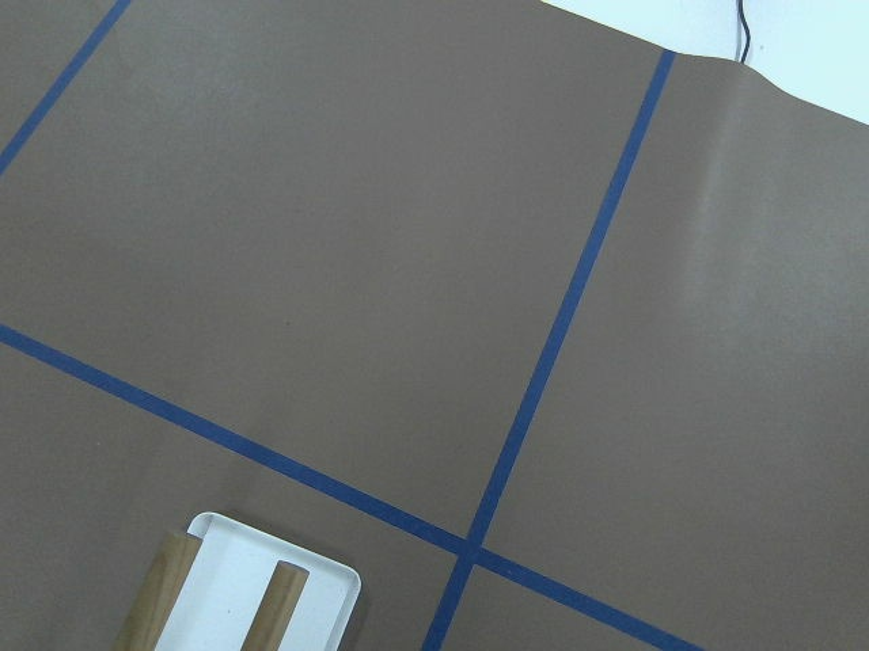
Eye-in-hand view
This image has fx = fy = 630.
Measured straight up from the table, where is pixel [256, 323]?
approximately 0.0 centimetres
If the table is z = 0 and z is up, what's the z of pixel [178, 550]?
approximately 13.3 centimetres
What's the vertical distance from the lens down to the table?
approximately 39.6 centimetres
